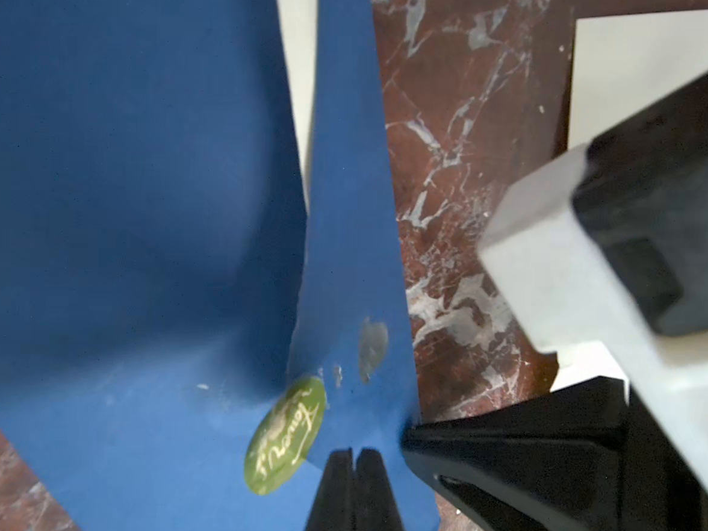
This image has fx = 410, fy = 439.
How much is the width of the round green sticker at (286, 435)? In centimeters, please.
1.6 centimeters.
How far does the letter paper at (298, 58) lie from the point of view of this shot? In centimeters, please.
9.8 centimeters.
